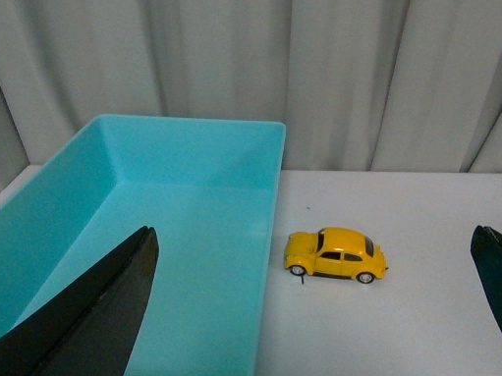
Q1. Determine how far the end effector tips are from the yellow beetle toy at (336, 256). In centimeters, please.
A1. Around 31.3 cm.

